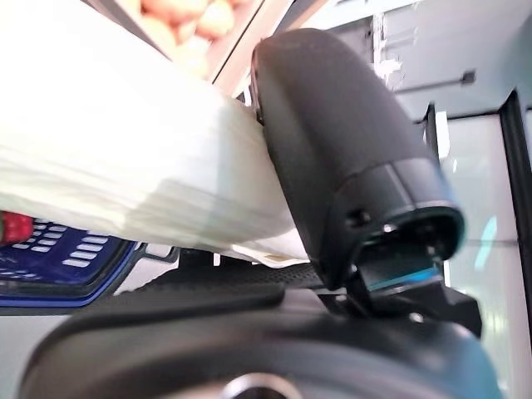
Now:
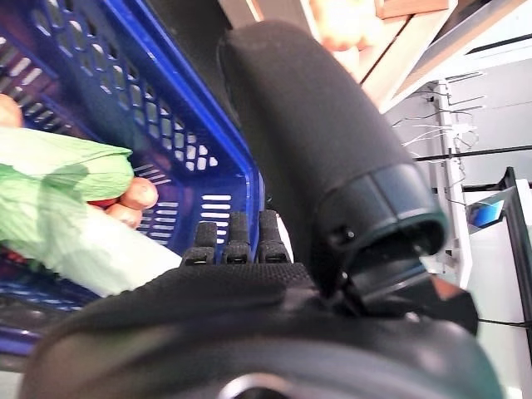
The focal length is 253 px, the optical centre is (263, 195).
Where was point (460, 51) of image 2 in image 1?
[326, 4]
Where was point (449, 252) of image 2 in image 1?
hidden
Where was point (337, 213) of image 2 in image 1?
on the gripper
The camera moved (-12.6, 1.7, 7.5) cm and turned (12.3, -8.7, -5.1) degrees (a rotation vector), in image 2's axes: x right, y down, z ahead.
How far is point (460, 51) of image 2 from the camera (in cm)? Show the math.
Match in image 1: (326, 4)
Lens distortion: small
Corrected for the turn = (326, 4) rotated by (-12.3, 8.7, 5.1) degrees = (372, 78)
Shift in x = 372 - 460 = -88 px
Pixels from centre = 372 - 263 = 109 px
Depth = (focal length * move right - pixels from centre * move ahead) / shift = (253 * (-12.6) - 109 * 7.5) / (-88) = (-3187.8 - 817.5) / (-88) = -4005.3 / (-88) = 45.5 cm
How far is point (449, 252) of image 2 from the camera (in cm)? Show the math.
Match in image 1: hidden, so can't triangulate
Depth ≈ 159.1 cm
